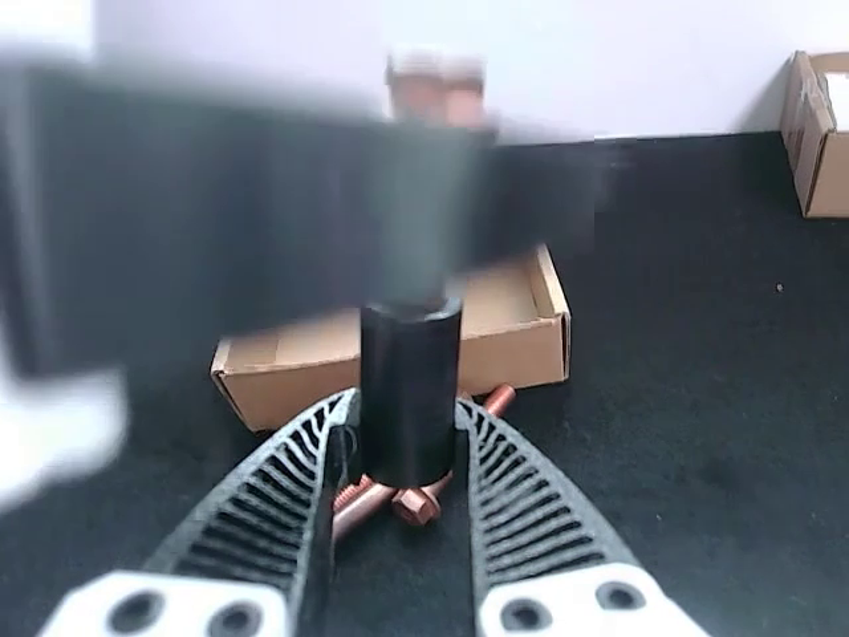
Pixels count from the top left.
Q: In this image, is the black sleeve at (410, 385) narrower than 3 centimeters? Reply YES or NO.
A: YES
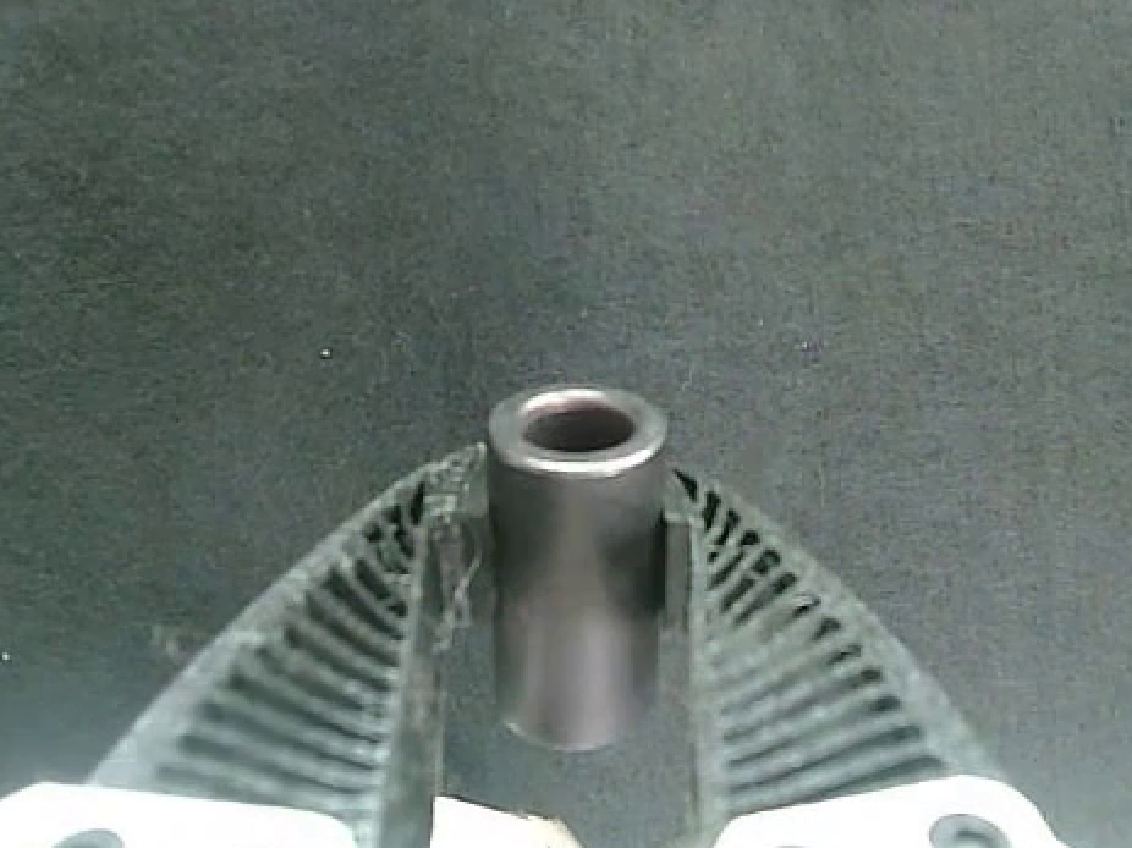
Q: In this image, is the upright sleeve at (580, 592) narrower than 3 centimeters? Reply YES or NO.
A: YES
